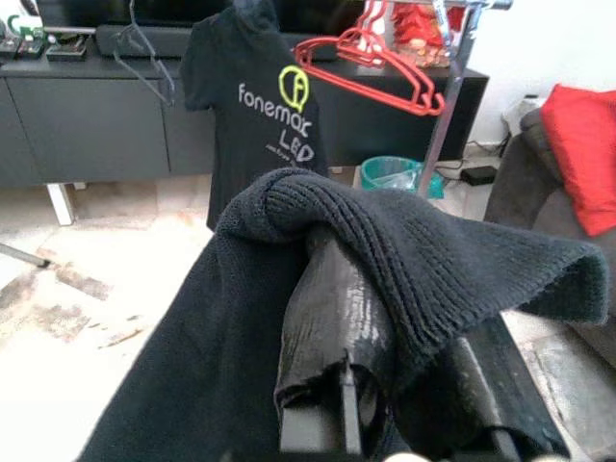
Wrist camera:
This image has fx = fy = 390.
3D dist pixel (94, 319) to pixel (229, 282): 110 centimeters.
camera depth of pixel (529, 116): 108 centimeters.
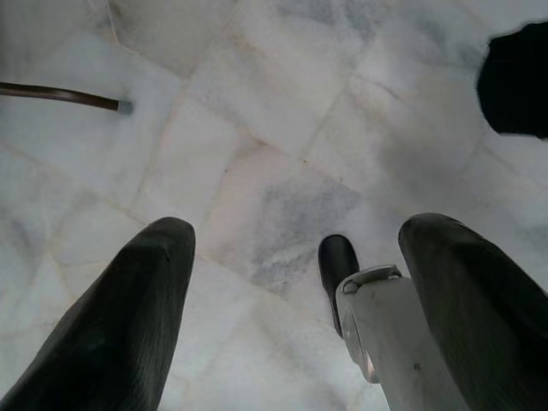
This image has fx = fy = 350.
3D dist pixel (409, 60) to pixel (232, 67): 33 centimeters.
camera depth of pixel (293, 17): 65 centimeters.
